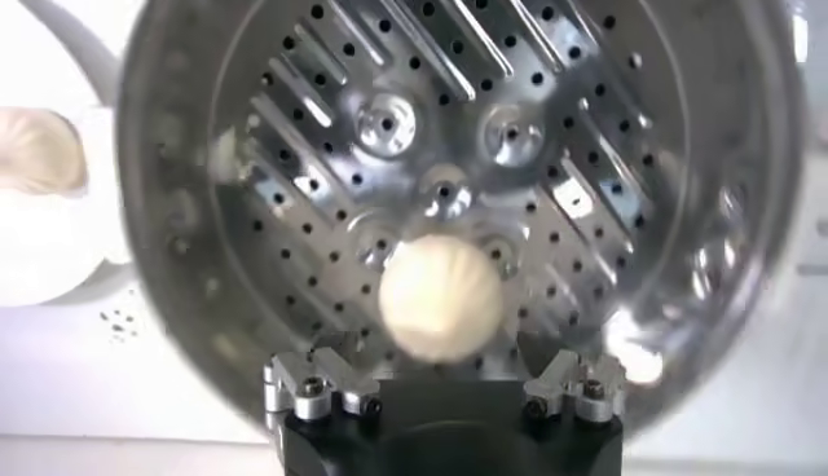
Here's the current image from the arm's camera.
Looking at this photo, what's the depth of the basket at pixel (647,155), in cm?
It's 24.6 centimetres away.
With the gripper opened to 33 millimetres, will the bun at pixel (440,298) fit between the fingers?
no
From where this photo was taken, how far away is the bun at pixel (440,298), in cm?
It's 23.1 centimetres away.
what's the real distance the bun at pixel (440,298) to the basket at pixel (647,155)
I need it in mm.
Close to 147 millimetres.
